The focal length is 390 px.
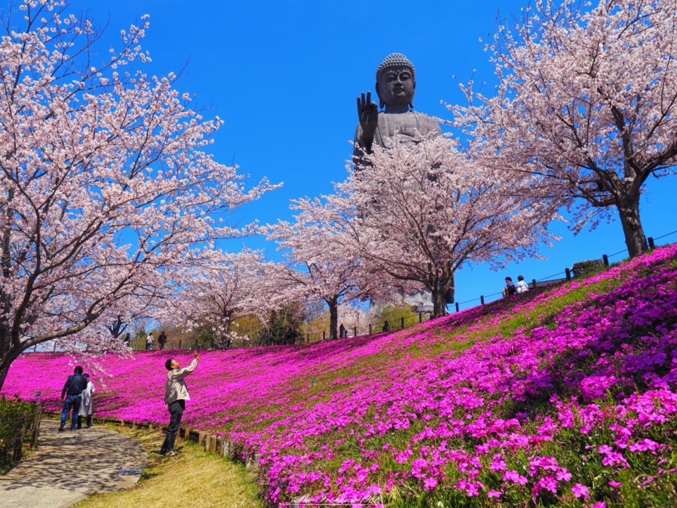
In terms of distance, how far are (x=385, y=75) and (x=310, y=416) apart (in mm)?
39150

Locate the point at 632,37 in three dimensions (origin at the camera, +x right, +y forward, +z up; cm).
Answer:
(1087, 1457, 801)

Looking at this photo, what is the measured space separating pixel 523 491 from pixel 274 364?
21.2 metres

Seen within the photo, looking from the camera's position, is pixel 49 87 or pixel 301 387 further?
pixel 301 387

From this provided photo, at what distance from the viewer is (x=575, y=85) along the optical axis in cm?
1391

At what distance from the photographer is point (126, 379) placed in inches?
1055

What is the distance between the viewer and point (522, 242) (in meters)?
24.1

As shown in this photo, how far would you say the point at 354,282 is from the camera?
3083 cm

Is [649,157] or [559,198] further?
[559,198]

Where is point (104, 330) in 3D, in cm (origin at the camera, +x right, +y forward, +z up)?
(-1320, 2225, -431)

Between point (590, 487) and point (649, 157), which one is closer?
point (590, 487)

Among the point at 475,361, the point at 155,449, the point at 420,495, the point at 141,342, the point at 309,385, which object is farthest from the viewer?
the point at 141,342

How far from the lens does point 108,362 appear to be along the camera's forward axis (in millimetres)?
34844

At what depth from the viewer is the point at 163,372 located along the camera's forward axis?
2712 centimetres

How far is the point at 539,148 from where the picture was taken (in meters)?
15.3

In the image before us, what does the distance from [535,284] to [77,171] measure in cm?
2751

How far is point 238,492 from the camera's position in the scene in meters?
6.61

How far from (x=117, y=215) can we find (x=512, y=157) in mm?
14331

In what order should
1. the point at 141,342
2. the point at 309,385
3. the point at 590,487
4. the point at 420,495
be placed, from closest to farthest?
the point at 590,487 < the point at 420,495 < the point at 309,385 < the point at 141,342

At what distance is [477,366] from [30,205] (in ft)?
42.6

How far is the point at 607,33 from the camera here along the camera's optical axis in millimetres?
13672

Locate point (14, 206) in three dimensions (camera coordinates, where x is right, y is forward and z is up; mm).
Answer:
(-7897, 9594, 1167)

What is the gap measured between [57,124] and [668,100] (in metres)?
18.9
